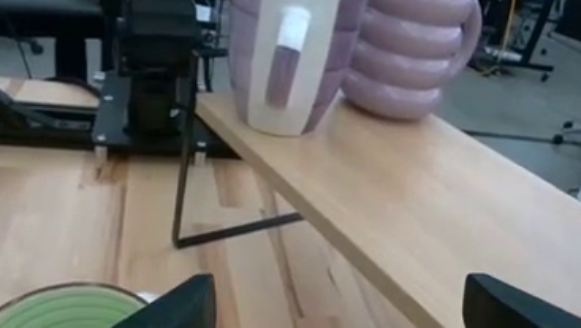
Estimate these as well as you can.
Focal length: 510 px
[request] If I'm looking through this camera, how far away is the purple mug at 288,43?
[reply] 28.7 cm
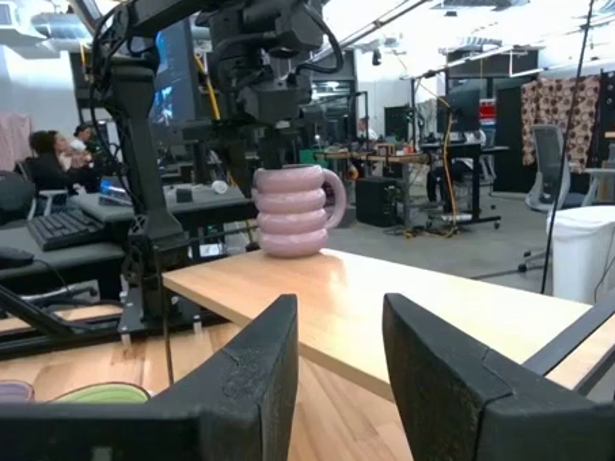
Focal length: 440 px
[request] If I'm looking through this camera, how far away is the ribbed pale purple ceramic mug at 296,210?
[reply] 51.7 cm
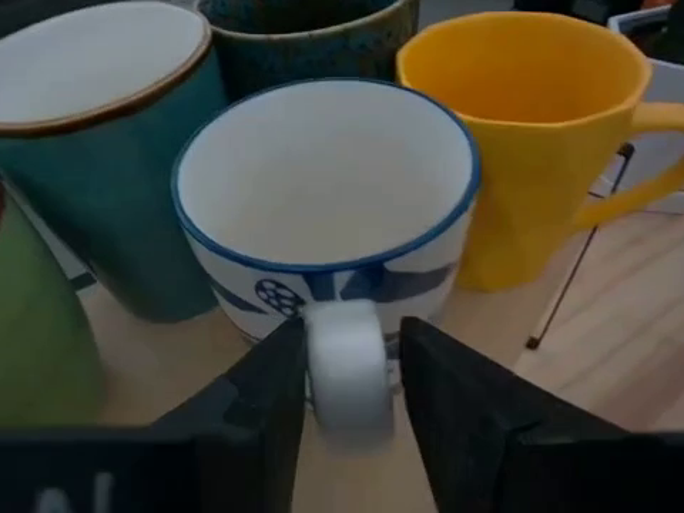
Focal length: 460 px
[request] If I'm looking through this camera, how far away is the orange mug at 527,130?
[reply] 15.0 cm
